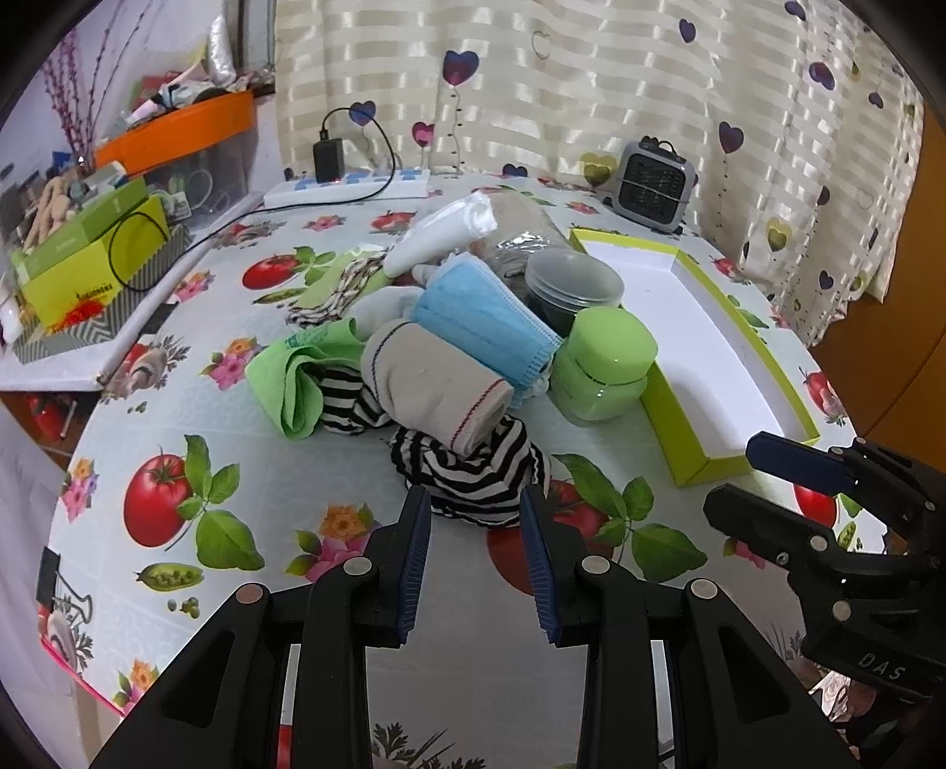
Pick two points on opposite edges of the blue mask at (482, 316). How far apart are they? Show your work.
True size ≈ 8.9 cm
Endpoints: (429, 279), (549, 363)
Size in the image = √((549 − 429)² + (363 − 279)²) = 146 px
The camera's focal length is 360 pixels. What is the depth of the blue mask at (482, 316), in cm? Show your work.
Depth = focal length × true size / size in the image = 360 × 8.9 / 146 = 21.9 cm
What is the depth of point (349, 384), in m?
0.198
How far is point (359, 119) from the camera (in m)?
0.444
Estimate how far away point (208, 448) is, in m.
0.191
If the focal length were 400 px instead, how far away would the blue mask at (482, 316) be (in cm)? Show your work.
Depth = focal length × true size / size in the image = 400 × 8.9 / 146 = 24.4 cm
